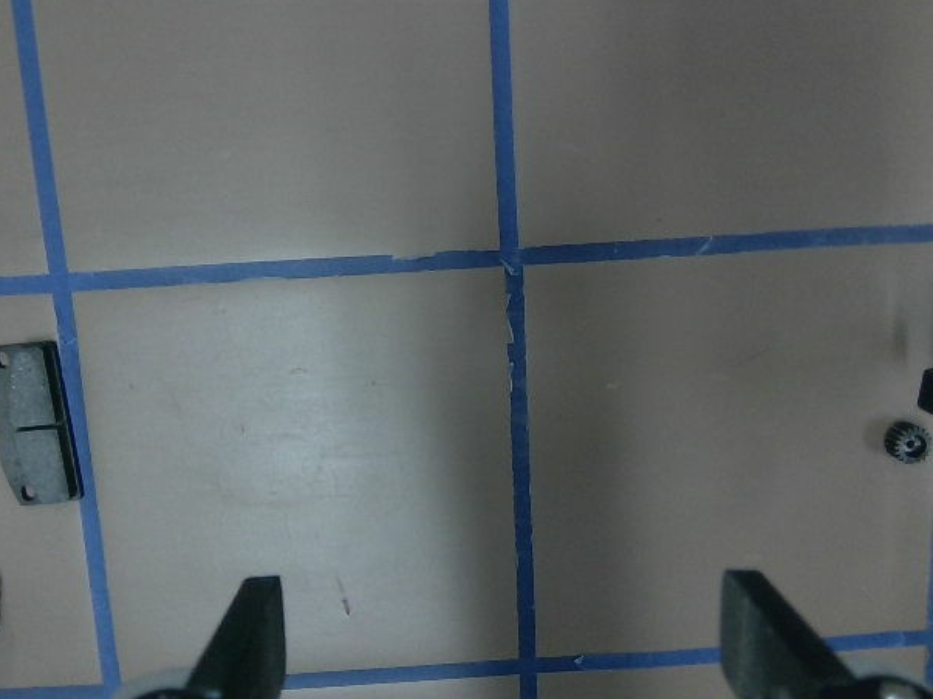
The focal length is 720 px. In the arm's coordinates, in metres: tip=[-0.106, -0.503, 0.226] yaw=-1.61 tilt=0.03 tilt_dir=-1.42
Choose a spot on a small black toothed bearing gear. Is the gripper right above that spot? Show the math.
Small black toothed bearing gear: pixel (907, 439)
Where the gripper would land: (457, 389)
Offset right in the picture ≈ 0.250 m
Offset up in the picture ≈ -0.035 m
Picture right, in the arm's axes = (cos(yaw), sin(yaw)) = (cos(-1.61), sin(-1.61)) = (-0.039, -0.999)
Picture up, in the arm's axes = (-sin(yaw), cos(yaw)) = (0.999, -0.039)
Move = offset right * picture right + offset up * picture up = 0.250 * (-0.039, -0.999) + (-0.035) * (0.999, -0.039) = (-0.045, -0.248) m
Goal = tip + move = (-0.106, -0.503) + (-0.045, -0.248) = (-0.151, -0.751) m
Distance to move = sqrt((-0.045)^2 + (-0.248)^2) = 0.252 m
Lined up (within 0.02 m)? 0.252 >= 0.02, so no
